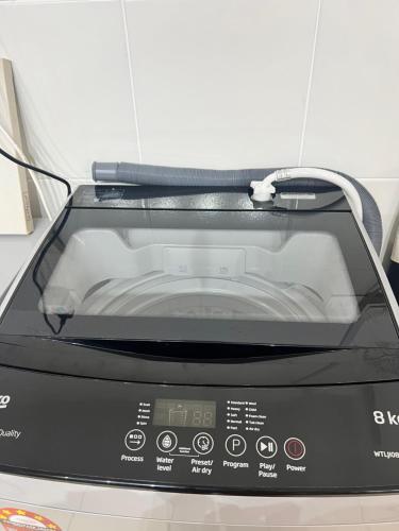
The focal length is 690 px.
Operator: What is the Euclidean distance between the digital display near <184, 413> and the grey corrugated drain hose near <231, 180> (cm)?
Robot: 51 cm
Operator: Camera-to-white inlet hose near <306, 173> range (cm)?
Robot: 117 cm
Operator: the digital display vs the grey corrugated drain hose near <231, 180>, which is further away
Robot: the grey corrugated drain hose
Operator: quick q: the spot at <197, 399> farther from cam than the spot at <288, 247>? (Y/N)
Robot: N
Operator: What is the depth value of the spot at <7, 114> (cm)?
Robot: 120 cm
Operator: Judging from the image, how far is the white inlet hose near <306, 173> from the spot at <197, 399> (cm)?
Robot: 48 cm
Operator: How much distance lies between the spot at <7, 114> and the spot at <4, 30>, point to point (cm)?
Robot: 14 cm
